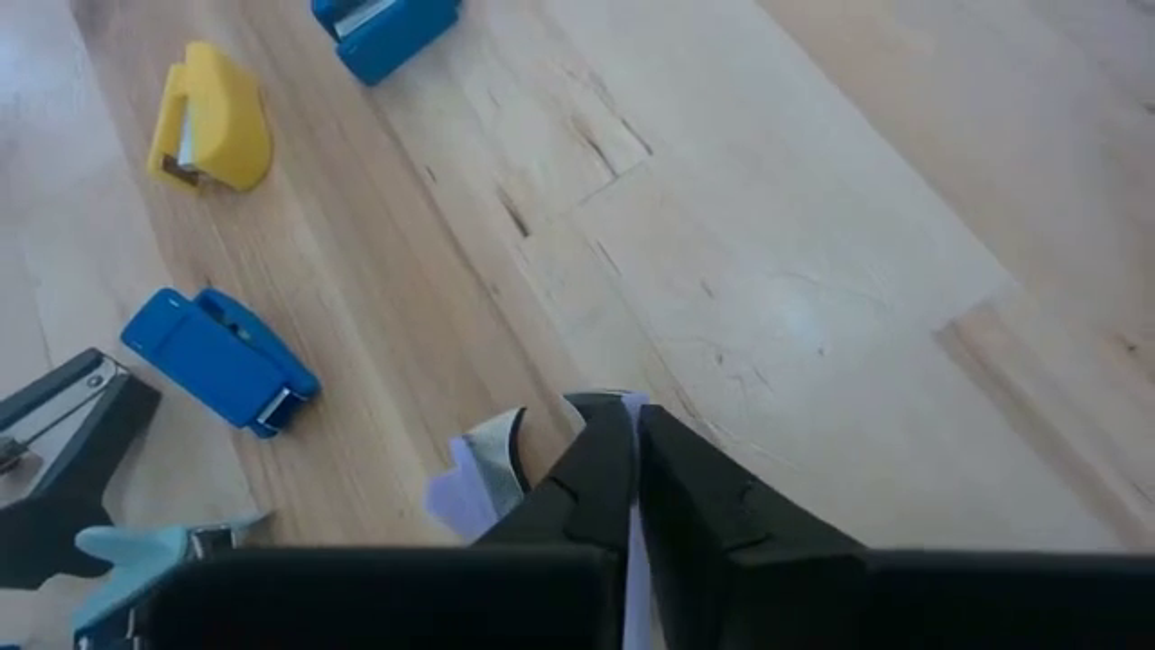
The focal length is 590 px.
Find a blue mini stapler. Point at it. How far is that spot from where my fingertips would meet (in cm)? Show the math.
Where the fingertips would meet: pixel (635, 427), depth: about 10.9 cm
Blue mini stapler: pixel (203, 336), depth: about 13.4 cm
Forward = object depth - fingertip depth = 13.4 - 10.9 = 2.5 cm
Right of the fingertips: about -9.7 cm
Down from the fingertips: about -1.6 cm
Total distance = sqrt(forward^2 + right^2 + down^2) = sqrt(2.5^2 + (-9.7)^2 + (-1.6)^2) = 10.1 cm
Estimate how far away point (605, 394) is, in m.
0.132
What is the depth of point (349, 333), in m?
0.151
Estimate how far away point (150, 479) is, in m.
0.154
